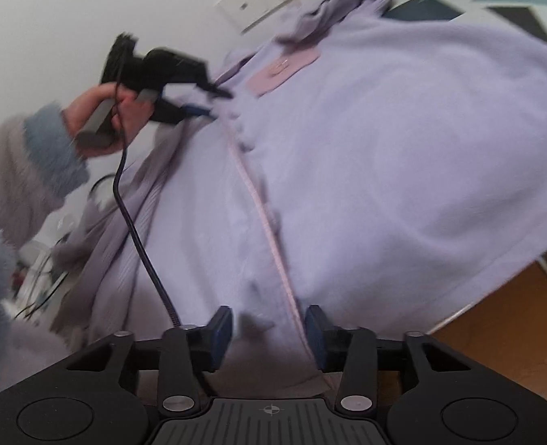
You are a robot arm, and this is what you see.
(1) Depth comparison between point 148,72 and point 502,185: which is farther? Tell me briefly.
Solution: Point 148,72 is farther.
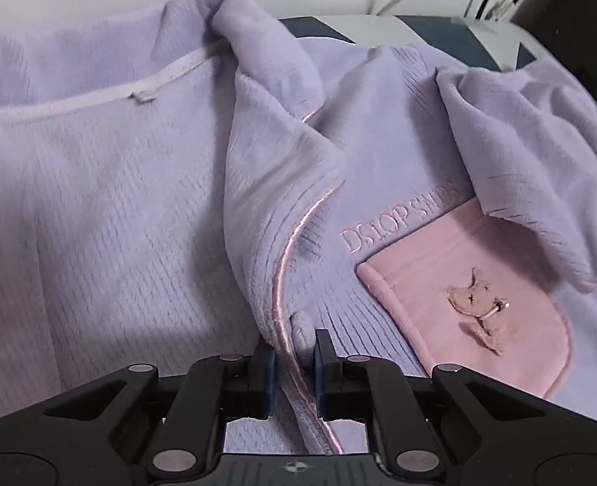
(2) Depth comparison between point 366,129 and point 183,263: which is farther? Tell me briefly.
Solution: Point 366,129 is farther.
